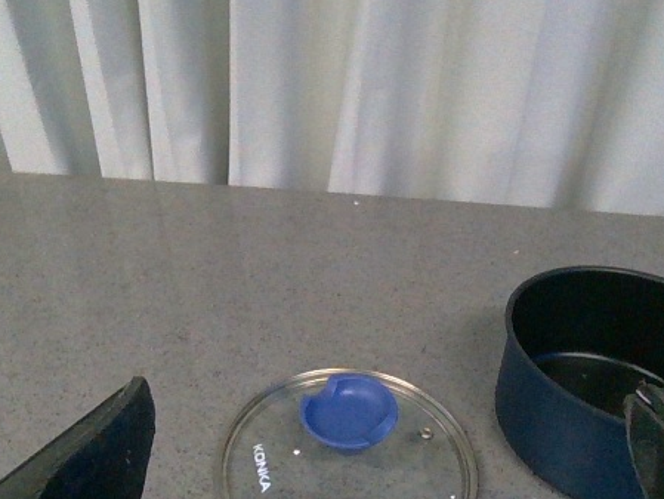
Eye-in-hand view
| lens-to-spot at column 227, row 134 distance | 30 inches |
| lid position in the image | column 346, row 483 |
